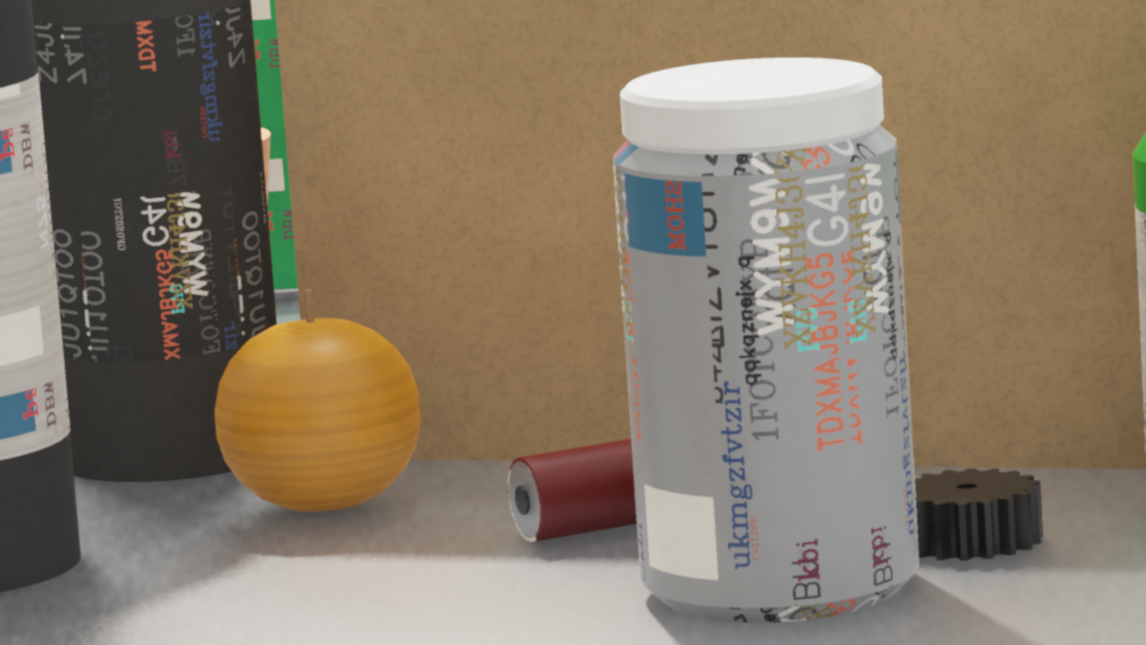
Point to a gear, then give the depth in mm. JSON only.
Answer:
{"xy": [977, 513], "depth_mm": 1452}

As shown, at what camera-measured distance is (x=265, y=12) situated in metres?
1.863

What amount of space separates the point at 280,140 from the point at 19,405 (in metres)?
0.403

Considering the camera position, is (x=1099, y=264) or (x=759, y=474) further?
(x=1099, y=264)

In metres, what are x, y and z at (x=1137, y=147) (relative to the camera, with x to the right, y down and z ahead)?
(0.166, -0.052, 1.470)

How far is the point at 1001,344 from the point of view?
1551mm

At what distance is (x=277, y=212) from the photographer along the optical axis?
1879 mm

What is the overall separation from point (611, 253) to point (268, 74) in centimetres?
31.8

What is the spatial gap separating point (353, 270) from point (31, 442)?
6.38 inches

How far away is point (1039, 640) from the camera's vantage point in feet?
4.478

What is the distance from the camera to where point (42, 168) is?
4.896 ft

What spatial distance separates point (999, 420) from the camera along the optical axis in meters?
1.556

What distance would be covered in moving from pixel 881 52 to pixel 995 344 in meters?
0.097

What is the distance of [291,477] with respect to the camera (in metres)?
1.537

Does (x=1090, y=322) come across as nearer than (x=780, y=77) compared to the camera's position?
No

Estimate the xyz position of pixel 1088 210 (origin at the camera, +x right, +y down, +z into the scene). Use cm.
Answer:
(15.8, -3.4, 153.2)

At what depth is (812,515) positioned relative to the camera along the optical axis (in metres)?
1.388

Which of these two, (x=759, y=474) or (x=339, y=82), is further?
(x=339, y=82)
